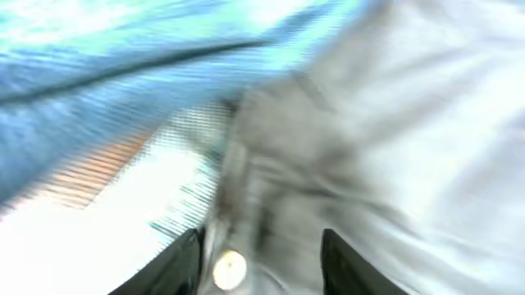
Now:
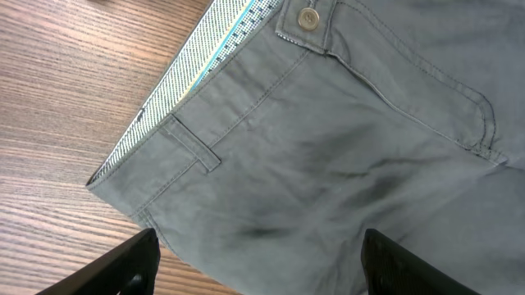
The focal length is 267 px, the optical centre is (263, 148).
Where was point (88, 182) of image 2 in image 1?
out of view
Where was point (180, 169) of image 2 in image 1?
out of view
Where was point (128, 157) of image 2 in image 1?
out of view
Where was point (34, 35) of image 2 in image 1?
out of view
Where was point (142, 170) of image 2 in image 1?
out of view
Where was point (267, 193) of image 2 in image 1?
out of view
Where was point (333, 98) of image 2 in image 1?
out of view
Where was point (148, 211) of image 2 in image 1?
out of view
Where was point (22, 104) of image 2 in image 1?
out of view
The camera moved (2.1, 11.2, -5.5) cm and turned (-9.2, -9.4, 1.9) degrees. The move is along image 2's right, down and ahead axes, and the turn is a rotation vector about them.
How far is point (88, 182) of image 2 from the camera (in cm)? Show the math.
In image 1: out of view, so can't triangulate
Estimated depth ≈ 19.9 cm
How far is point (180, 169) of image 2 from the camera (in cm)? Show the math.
In image 1: out of view, so can't triangulate
Estimated depth ≈ 19.8 cm
